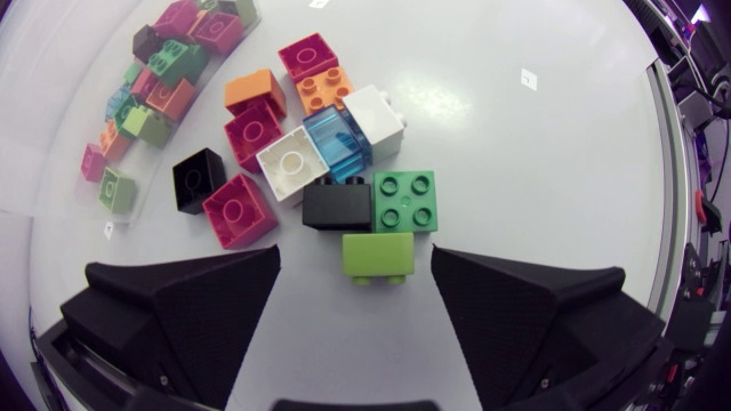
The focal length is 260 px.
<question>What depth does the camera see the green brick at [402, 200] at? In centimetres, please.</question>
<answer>12.7 cm</answer>
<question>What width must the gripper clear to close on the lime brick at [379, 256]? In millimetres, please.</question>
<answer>19 mm</answer>
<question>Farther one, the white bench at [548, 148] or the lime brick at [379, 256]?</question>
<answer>The white bench</answer>
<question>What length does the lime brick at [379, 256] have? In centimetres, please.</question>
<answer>3.1 cm</answer>
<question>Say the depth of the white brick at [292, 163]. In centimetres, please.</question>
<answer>13.6 cm</answer>
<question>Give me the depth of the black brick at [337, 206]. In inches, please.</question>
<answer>4.6 in</answer>
